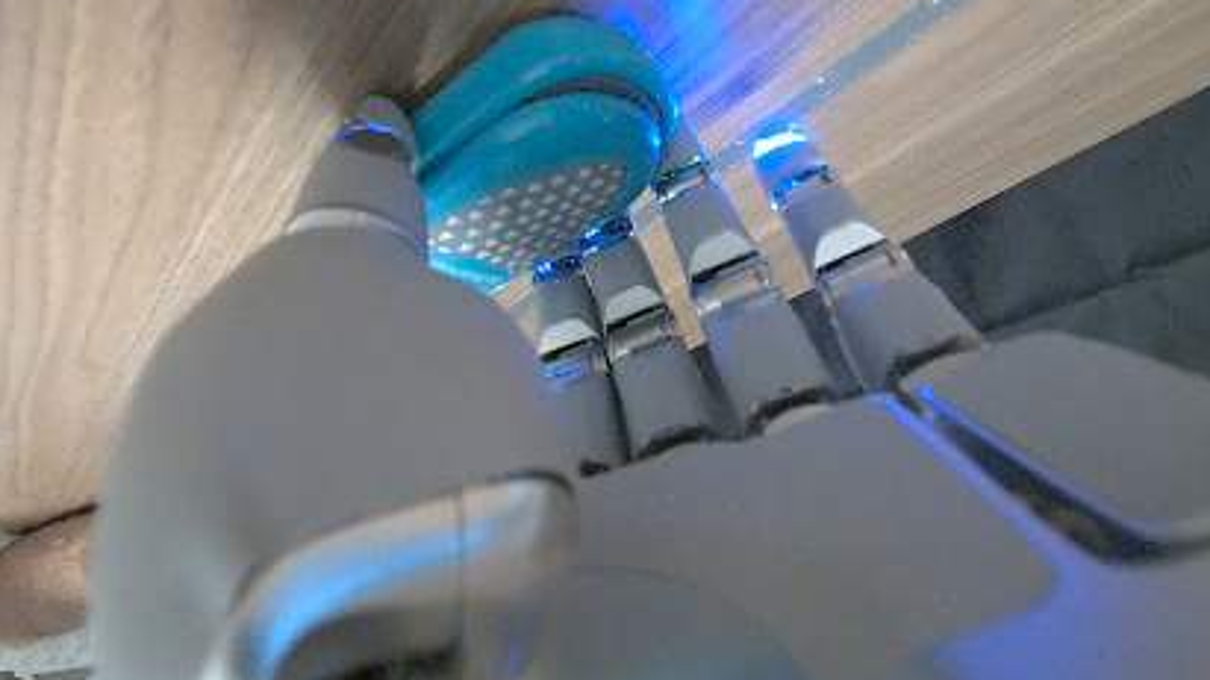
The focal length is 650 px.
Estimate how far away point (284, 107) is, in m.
0.14
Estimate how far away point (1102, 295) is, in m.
0.42
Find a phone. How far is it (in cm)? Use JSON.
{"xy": [531, 160], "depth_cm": 12.5}
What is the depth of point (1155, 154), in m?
0.40
